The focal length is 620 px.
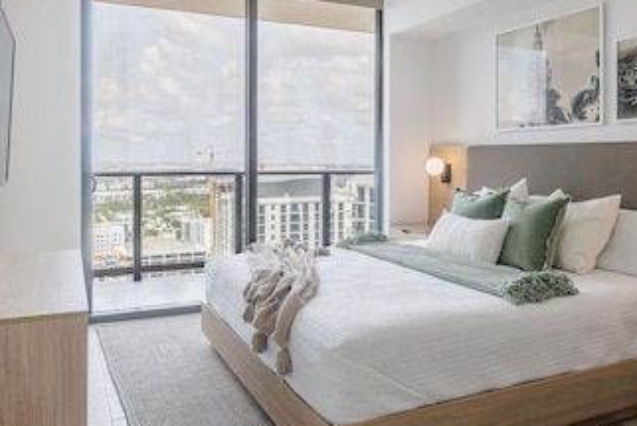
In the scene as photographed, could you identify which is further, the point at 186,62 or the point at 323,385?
the point at 186,62

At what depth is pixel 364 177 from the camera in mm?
5753

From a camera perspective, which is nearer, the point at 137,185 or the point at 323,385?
the point at 323,385

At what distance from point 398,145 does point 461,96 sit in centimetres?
73

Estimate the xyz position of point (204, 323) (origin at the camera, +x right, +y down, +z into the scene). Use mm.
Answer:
(-714, 694, 4143)

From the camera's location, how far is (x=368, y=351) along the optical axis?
2.33 meters

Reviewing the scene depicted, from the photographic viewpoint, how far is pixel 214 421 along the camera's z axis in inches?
121

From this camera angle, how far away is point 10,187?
14.6 ft

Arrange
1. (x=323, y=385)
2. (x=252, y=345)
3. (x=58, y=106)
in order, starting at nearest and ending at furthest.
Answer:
(x=323, y=385) → (x=252, y=345) → (x=58, y=106)

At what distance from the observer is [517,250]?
11.1 feet

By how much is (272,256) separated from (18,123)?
2146mm

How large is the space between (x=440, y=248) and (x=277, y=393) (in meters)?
1.60

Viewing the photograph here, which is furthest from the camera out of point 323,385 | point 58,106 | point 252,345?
point 58,106

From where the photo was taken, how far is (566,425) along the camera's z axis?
270 cm

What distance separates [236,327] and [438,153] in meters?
2.81

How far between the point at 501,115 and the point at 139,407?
10.7ft

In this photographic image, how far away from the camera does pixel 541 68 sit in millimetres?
4289

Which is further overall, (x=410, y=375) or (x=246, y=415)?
(x=246, y=415)

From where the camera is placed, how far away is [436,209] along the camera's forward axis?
553cm

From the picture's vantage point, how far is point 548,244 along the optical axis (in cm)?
333

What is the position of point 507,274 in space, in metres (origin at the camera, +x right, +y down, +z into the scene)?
(0.98, 0.31, 3.14)

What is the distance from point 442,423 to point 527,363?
1.55 feet

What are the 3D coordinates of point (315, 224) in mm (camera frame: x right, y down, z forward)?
(-10, 92, 5649)
